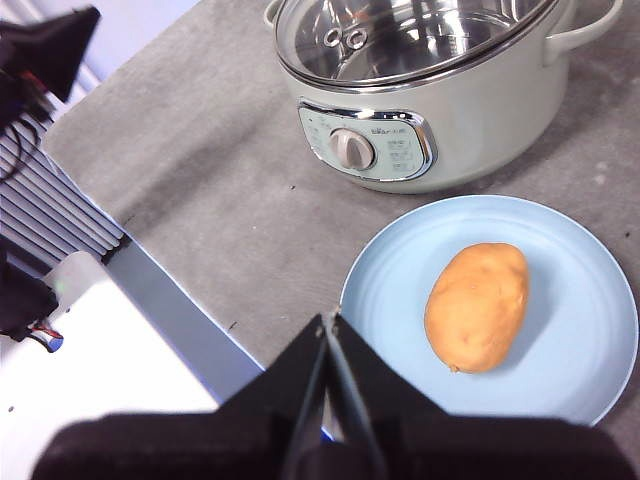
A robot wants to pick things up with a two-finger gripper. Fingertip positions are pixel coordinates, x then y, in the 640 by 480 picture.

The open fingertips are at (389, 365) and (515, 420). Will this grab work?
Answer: No

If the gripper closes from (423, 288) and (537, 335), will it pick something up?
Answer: Yes

